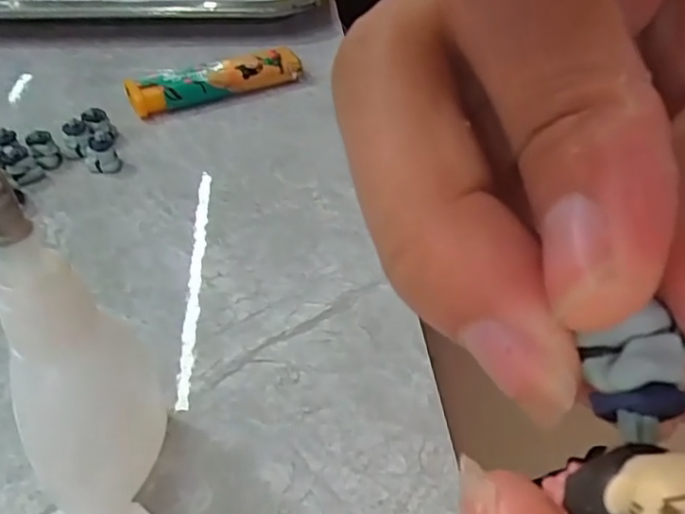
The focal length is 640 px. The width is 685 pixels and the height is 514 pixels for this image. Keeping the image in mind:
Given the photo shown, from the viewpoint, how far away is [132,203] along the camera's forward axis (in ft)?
0.759

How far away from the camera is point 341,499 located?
0.492 ft

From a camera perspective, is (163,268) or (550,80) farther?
(163,268)

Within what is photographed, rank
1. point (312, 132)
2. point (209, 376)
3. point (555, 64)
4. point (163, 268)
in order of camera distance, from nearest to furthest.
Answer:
point (555, 64)
point (209, 376)
point (163, 268)
point (312, 132)

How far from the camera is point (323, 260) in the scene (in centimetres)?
21.1

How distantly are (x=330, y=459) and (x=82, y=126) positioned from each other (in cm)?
16.6

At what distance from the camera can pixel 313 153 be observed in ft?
0.843

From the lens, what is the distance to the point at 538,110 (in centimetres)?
6.8

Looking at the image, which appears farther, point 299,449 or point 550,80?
point 299,449

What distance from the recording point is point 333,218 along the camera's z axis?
227 millimetres

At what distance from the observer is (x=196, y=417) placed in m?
0.166

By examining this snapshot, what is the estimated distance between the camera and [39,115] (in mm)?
275

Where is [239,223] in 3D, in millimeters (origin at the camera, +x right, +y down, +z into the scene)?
(-36, -12, 223)

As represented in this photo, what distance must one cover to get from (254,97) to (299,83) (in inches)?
0.93

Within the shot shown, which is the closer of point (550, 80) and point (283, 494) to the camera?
point (550, 80)

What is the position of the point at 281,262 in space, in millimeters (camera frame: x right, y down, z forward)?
(-20, 2, 210)

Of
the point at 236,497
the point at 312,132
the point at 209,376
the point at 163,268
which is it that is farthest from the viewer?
the point at 312,132

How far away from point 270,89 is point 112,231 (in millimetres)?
109

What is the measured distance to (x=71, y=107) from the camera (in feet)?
0.913

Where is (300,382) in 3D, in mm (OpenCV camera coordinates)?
(-11, 34, 175)

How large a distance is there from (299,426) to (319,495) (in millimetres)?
20

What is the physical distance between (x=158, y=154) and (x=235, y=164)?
0.106 ft

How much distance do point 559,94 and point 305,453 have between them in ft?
0.386
